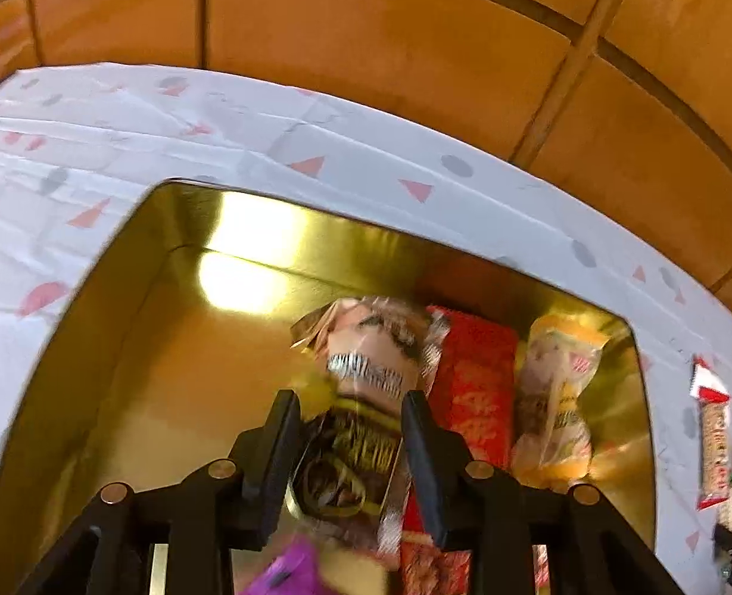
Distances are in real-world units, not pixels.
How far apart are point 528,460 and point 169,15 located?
0.526m

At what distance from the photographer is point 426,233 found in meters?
0.246

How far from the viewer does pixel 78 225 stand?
18.8 centimetres

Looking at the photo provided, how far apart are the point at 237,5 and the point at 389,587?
48.3 centimetres

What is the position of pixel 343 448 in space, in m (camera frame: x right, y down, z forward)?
(-0.008, 0.056, 0.127)

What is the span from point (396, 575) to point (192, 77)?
0.445 metres

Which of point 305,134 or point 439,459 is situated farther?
point 305,134

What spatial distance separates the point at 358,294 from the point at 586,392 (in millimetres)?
159

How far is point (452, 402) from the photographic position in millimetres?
166

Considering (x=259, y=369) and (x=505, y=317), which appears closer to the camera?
(x=259, y=369)

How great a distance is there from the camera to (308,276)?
19.6 centimetres

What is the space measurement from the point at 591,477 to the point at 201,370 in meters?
0.227

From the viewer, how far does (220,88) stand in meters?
0.299

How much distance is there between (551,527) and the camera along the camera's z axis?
62 mm

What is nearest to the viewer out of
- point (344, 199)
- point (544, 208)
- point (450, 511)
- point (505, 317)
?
point (450, 511)

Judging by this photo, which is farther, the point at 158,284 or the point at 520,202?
the point at 520,202

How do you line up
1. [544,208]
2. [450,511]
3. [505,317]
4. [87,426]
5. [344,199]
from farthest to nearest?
[544,208] > [344,199] > [505,317] > [87,426] > [450,511]

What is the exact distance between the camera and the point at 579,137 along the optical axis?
30.8 centimetres

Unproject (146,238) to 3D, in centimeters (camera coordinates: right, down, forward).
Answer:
(-10.6, -2.9, 15.3)

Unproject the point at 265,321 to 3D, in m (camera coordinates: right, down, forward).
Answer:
(-0.051, 0.012, 0.181)

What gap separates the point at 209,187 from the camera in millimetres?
154

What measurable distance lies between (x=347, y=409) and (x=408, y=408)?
0.034 meters

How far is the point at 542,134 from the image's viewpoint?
323 millimetres
